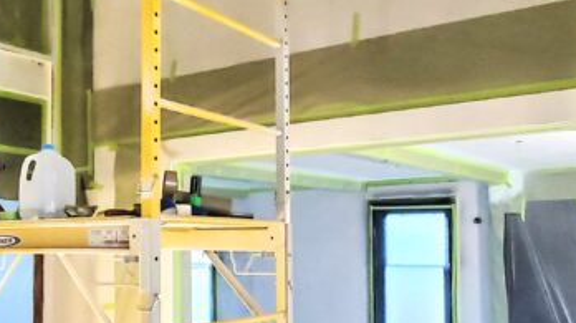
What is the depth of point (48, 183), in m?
2.217
